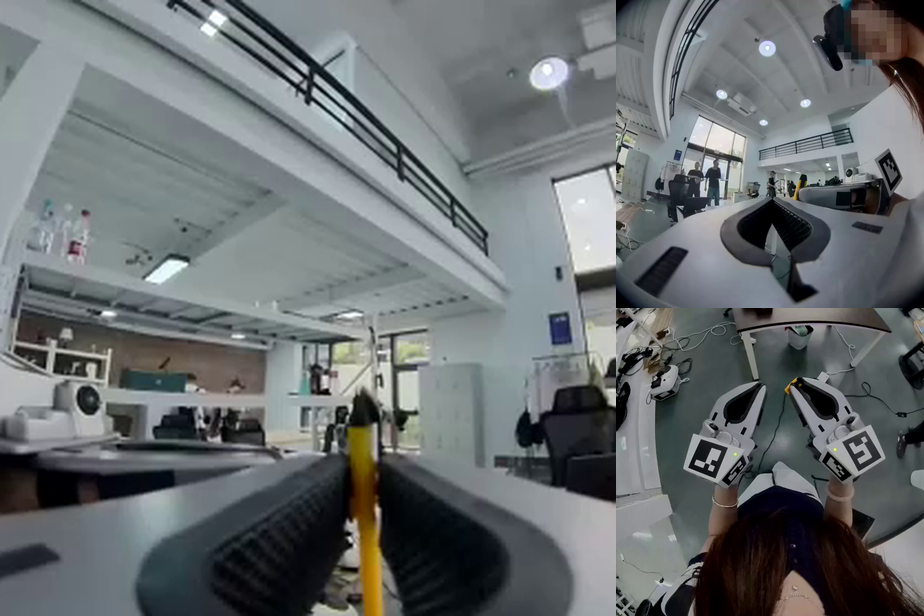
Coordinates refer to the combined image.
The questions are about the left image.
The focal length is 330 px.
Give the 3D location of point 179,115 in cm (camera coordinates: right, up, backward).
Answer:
(-67.4, 94.5, -151.1)

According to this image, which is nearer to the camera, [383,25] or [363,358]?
[383,25]

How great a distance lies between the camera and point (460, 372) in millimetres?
4532

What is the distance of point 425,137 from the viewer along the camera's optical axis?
417.9 centimetres

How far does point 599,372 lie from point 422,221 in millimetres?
3182

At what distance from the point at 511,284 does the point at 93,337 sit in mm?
7215

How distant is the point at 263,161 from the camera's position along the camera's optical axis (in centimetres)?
184.1

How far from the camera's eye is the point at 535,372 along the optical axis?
12.844 ft

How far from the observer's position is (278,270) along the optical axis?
4.092 metres

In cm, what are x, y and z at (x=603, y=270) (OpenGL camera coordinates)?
(433.4, 49.2, -373.1)

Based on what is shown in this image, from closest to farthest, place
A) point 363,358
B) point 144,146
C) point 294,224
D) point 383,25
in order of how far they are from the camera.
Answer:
point 144,146 → point 294,224 → point 383,25 → point 363,358

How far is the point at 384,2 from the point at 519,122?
3112mm

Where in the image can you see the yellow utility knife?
(365,560)

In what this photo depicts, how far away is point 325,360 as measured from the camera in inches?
289.66

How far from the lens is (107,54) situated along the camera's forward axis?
122.7 centimetres

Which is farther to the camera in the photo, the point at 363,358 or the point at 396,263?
the point at 363,358

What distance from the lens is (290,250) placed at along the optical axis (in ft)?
11.683

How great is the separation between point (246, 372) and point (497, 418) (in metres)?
5.320
